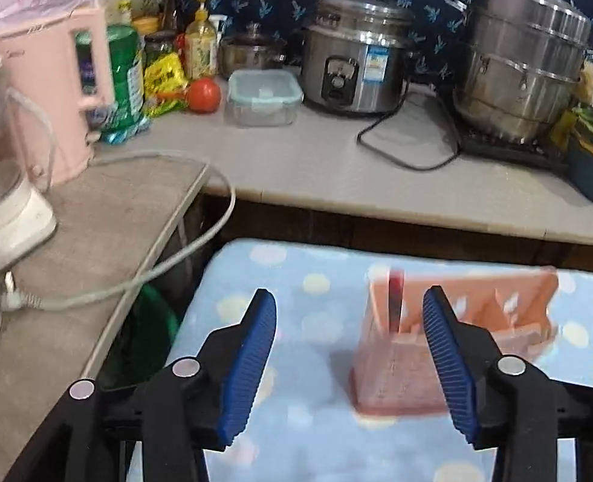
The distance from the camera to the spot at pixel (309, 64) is 73.2 centimetres.
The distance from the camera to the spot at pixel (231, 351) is 9.2 centimetres.
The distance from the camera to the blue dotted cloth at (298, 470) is 29.7 centimetres.
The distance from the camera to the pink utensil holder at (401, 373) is 28.3 centimetres.
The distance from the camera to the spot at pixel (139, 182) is 50.5 centimetres.
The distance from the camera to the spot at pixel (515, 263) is 70.7 centimetres.
